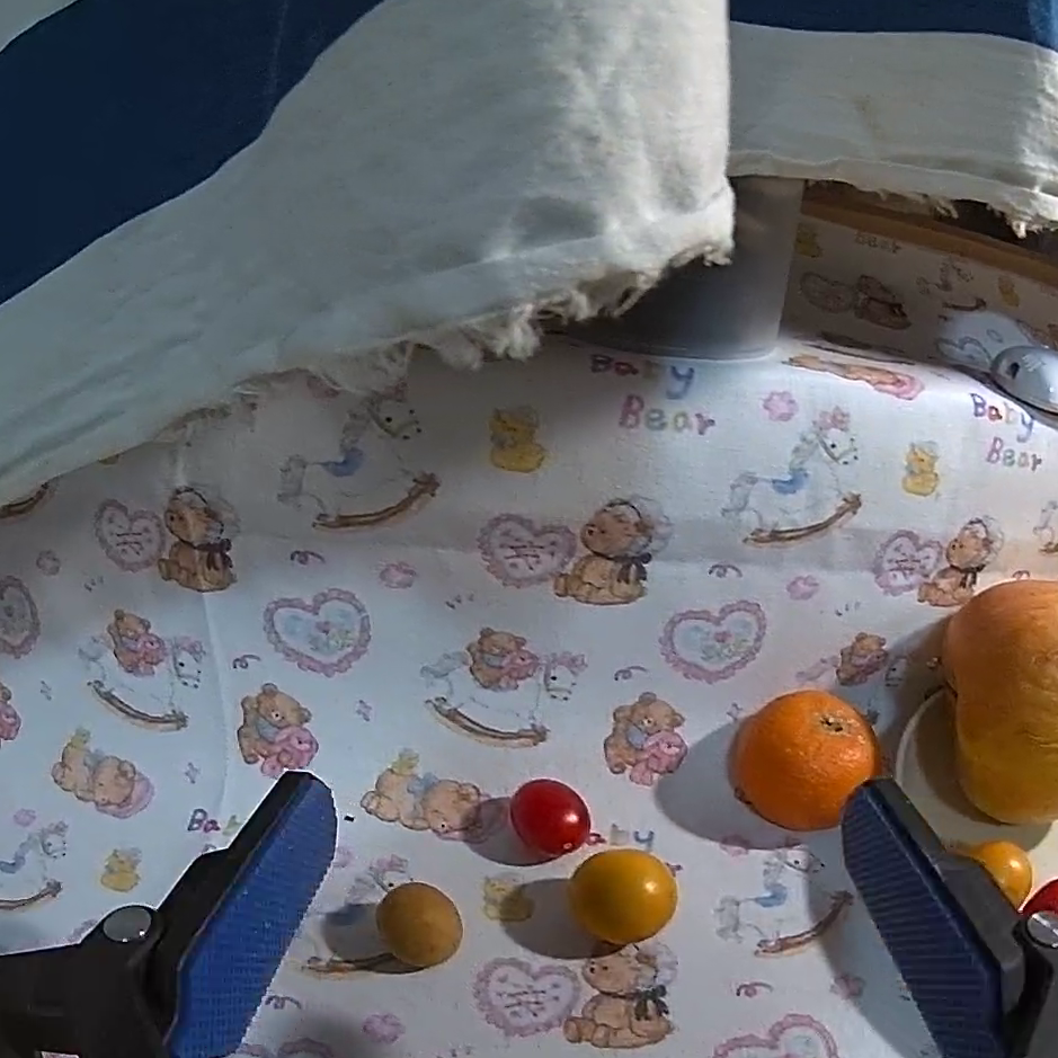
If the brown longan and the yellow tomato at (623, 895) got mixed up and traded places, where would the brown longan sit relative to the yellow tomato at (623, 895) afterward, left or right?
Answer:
right
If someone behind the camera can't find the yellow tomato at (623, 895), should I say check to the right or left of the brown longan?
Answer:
right
